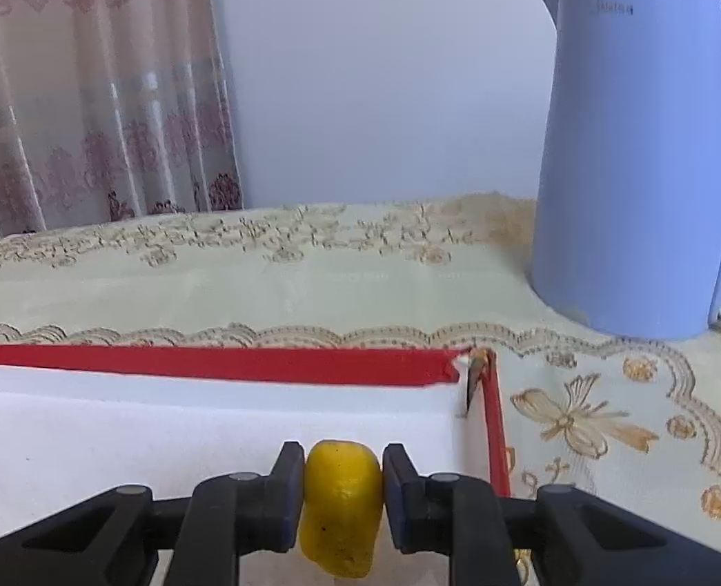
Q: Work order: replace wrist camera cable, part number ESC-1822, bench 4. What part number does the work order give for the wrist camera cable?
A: ESC-1822
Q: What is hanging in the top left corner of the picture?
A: It is a patterned curtain.
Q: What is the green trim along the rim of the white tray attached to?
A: The trim on the rim of the white tray is red, not green.
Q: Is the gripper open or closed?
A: The gripper is closed on an object, with a jaw touching each side of it.
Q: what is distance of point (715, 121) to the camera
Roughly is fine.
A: The distance between the lens and point (715, 121) is 23 cm.
